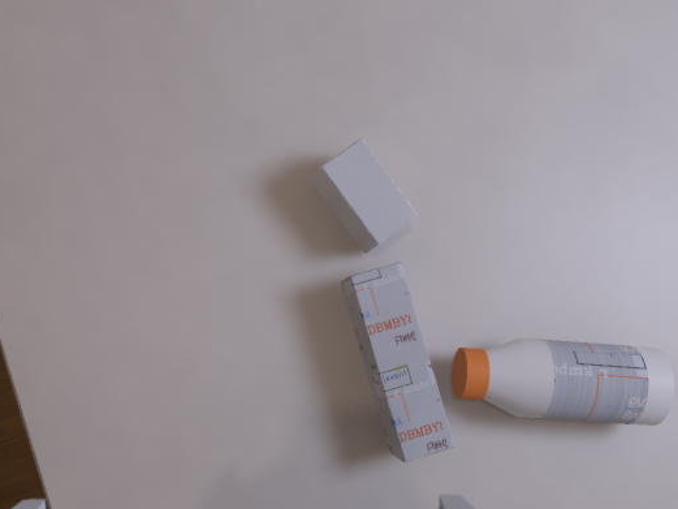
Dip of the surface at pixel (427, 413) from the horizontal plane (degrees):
0 deg
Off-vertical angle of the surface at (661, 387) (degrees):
89 deg
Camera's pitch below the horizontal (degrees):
79 deg
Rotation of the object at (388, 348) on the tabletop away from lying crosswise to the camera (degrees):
74 deg
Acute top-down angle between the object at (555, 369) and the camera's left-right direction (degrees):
4 deg
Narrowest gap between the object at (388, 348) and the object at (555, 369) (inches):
0.5 inches
